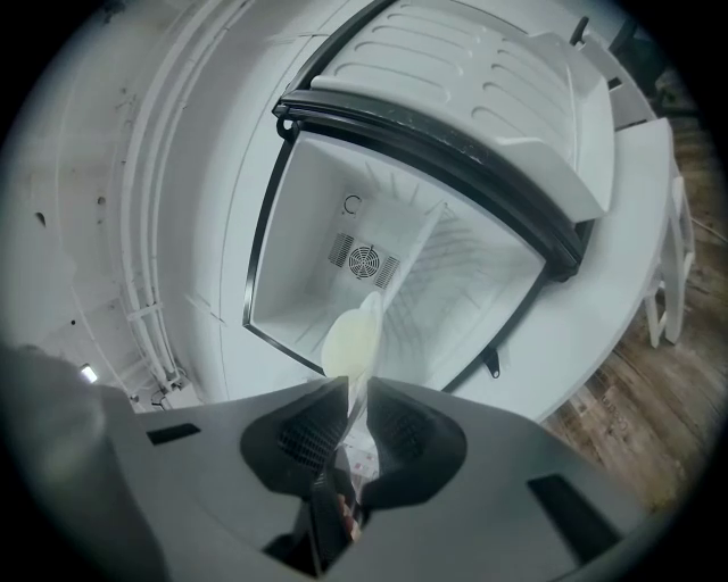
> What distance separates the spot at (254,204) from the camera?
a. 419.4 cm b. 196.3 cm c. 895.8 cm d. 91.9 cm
d
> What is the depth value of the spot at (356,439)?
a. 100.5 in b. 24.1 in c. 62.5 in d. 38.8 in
d
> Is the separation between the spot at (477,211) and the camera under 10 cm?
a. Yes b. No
b
